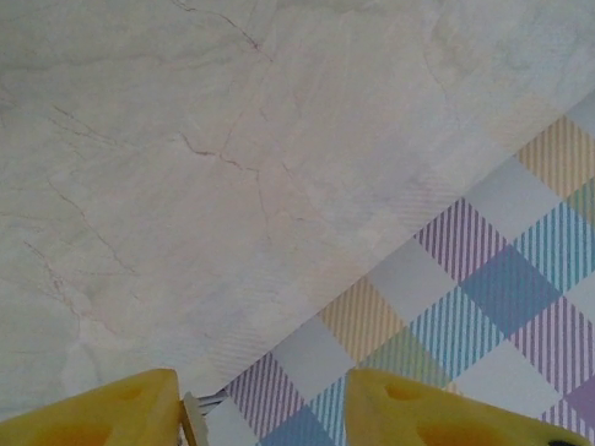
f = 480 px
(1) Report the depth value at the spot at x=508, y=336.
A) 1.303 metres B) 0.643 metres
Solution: B
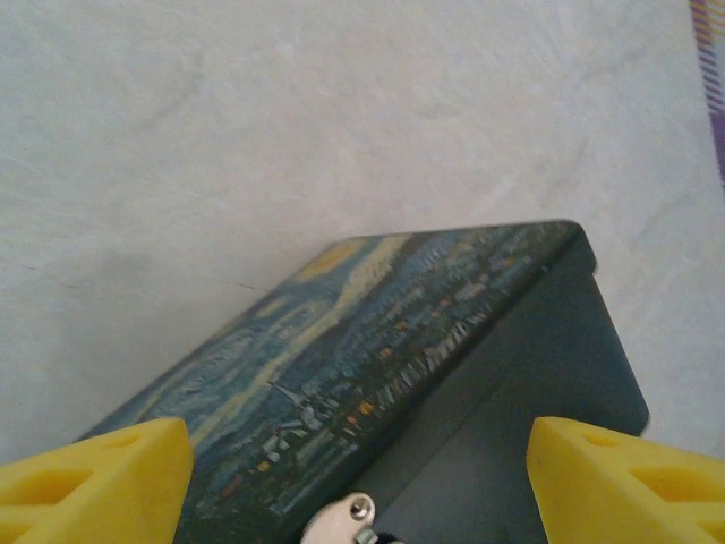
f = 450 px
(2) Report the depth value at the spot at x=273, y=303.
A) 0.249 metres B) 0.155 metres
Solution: A
